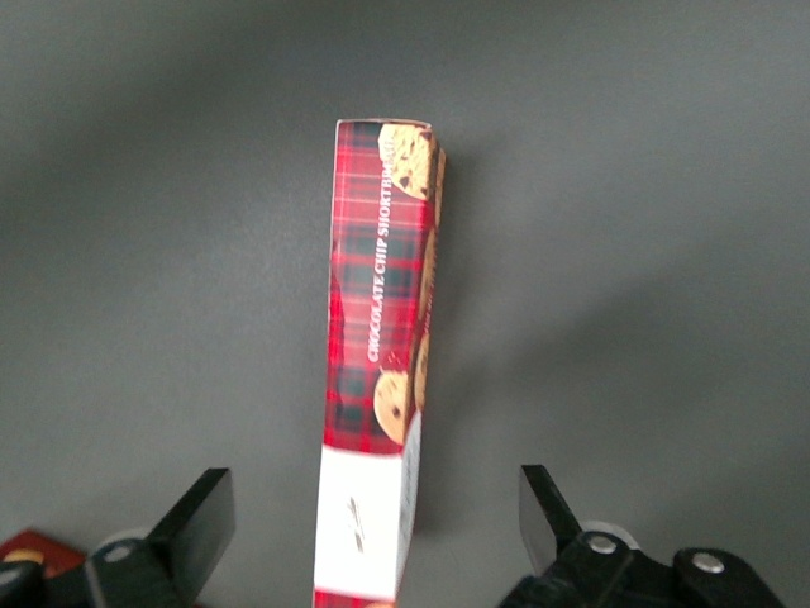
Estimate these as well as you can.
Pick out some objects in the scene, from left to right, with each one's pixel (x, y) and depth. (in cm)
- red box: [56, 557]; 33.1 cm
- red plaid cookie box: [389, 174]; 20.6 cm

